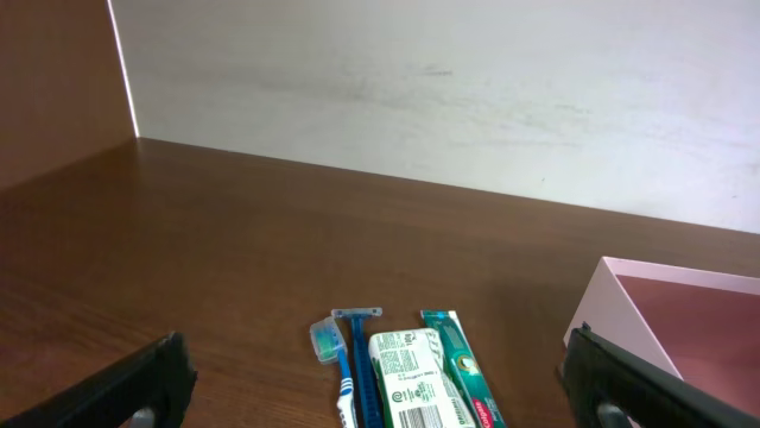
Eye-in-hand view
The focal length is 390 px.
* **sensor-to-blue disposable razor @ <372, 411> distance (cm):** 26.0
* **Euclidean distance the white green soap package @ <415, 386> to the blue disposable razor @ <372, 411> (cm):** 3.4
